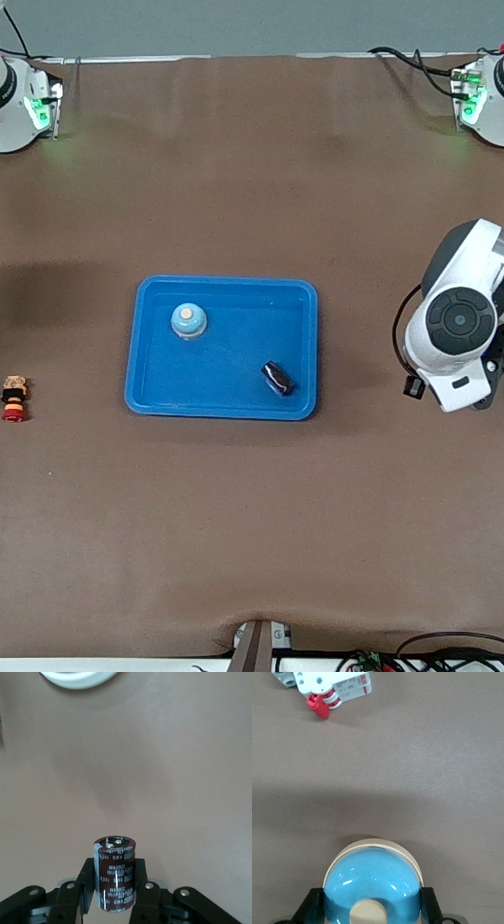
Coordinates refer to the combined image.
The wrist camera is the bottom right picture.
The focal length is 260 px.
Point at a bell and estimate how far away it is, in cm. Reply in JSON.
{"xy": [372, 902], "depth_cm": 13.0}
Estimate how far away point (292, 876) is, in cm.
19.9
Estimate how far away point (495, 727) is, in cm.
19.1
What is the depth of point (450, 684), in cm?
18.9
